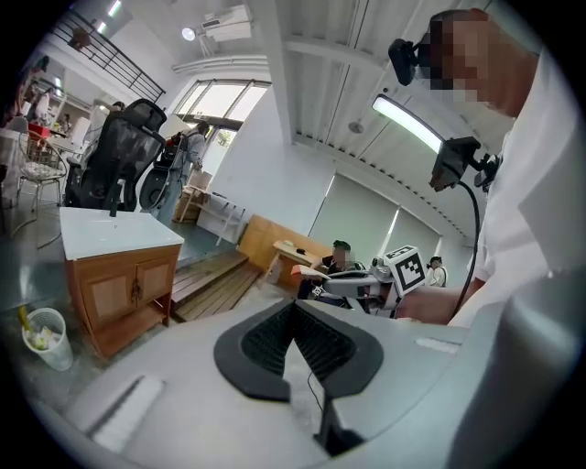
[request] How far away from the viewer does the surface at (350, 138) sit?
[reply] 212.8 centimeters
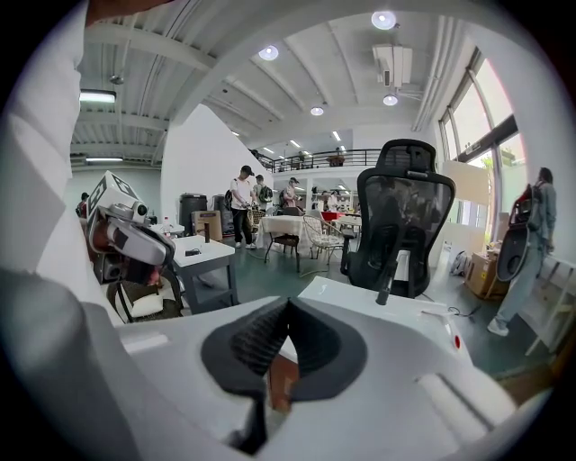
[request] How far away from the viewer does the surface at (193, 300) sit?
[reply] 74.6 centimeters
